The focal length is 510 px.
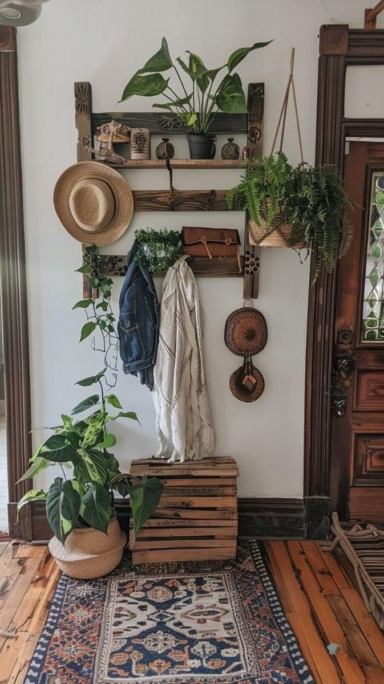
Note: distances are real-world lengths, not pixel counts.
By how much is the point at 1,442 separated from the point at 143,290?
4.68ft

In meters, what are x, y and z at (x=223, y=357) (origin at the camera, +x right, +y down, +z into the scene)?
(0.16, 0.08, 2.65)

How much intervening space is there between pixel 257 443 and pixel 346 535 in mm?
640

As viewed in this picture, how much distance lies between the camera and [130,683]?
5.82 feet

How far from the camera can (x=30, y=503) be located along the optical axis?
2688mm

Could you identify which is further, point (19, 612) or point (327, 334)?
point (327, 334)

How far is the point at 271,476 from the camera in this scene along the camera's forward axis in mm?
2723

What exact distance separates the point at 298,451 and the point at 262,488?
0.90 feet

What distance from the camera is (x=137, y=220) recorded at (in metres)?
2.55

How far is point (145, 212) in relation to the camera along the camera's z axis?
8.35 feet

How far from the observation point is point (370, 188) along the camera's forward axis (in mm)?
2576

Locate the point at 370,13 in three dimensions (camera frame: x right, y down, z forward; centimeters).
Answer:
(83, -153, 240)

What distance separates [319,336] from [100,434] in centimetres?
119

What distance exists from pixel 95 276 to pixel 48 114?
2.64 ft

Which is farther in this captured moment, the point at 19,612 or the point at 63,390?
the point at 63,390

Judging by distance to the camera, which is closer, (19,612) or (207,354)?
(19,612)

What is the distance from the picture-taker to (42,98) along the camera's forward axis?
247 centimetres

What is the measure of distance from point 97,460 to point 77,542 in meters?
0.39

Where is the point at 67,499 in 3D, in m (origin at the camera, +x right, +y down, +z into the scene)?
(-0.52, 0.66, 2.16)

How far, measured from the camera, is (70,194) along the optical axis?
2484mm

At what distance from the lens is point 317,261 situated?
8.41 ft
